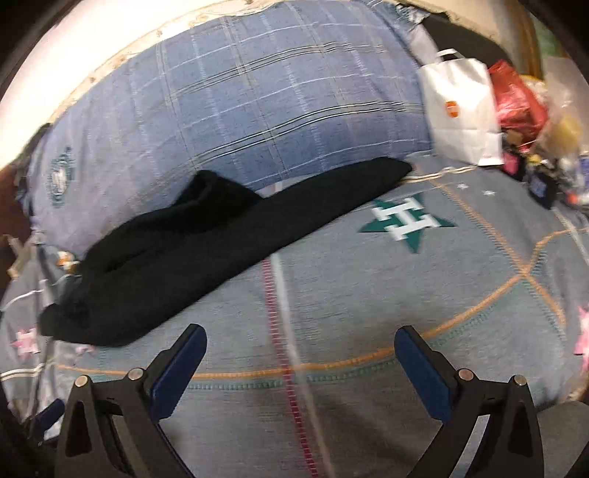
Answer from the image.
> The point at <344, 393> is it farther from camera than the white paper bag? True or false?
false
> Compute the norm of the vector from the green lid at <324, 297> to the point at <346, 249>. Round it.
I can't spot any green lid.
